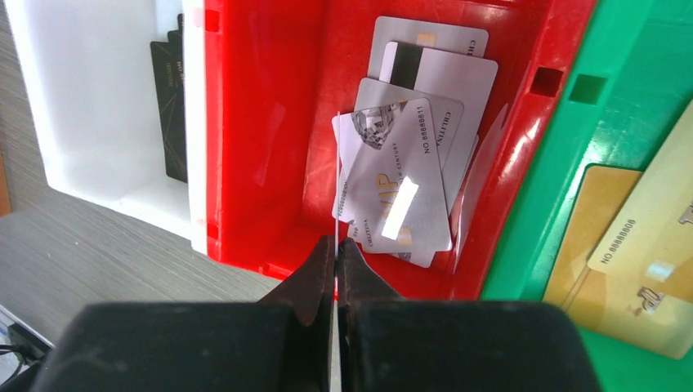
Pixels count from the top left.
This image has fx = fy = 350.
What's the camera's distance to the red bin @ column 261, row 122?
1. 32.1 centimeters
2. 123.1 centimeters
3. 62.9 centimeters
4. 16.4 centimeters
4
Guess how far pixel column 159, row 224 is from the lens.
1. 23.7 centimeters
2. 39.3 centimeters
1
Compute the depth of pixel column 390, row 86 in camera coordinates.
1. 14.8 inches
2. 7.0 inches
2
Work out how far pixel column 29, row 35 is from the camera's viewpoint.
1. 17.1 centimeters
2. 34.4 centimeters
1
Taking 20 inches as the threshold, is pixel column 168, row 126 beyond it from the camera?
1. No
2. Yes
1
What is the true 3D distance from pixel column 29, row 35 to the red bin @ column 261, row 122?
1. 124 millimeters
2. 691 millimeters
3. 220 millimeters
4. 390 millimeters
1
